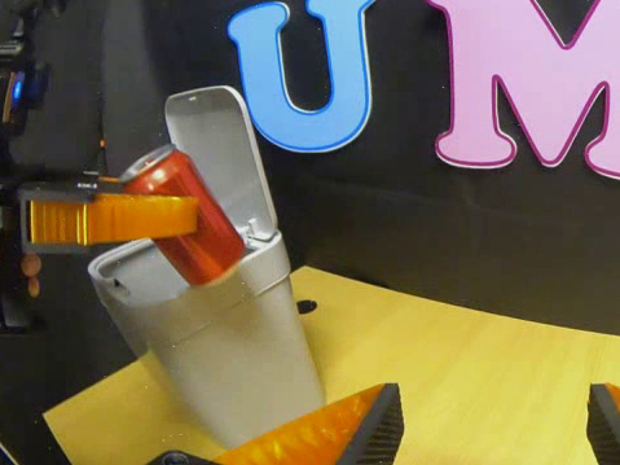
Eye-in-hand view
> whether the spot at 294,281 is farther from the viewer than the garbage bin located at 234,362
yep
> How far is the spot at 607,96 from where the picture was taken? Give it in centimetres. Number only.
34.6
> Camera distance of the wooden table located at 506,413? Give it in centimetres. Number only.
41.0
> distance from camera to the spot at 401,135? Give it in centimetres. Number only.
58.8
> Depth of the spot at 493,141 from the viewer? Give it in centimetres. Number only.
48.3
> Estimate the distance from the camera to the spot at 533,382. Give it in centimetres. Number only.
44.3
